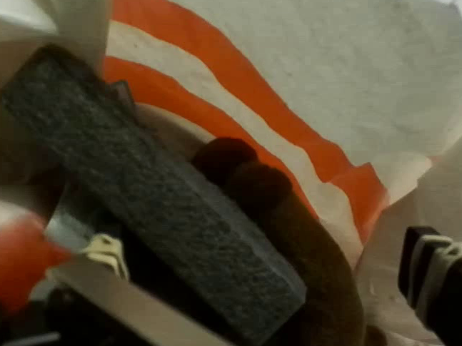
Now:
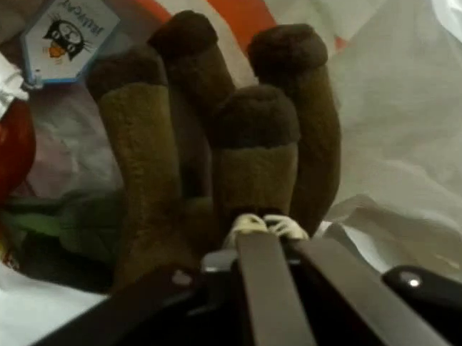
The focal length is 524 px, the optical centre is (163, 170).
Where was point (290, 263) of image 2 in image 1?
on the gripper
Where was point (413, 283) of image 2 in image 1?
on the gripper
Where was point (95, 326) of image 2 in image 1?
on the gripper
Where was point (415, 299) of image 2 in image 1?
on the gripper
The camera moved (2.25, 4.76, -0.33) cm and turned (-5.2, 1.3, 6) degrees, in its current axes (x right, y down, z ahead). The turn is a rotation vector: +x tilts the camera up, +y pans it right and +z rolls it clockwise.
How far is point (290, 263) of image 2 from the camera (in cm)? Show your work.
Match in image 1: it moves with the camera, so can't triangulate
Depth by eye ≈ 13.6 cm
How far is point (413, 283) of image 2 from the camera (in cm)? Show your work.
Match in image 1: it moves with the camera, so can't triangulate
Depth by eye ≈ 12.0 cm
